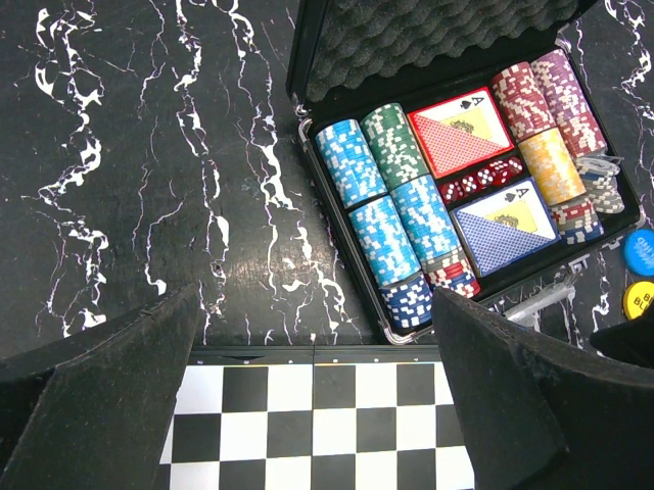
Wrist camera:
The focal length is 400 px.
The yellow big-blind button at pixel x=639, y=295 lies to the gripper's right.
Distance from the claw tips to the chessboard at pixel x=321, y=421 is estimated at 211 mm.
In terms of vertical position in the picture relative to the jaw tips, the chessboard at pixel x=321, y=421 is further down.
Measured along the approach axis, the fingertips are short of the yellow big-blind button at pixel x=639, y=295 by 148 mm.
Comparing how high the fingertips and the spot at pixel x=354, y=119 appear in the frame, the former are lower.
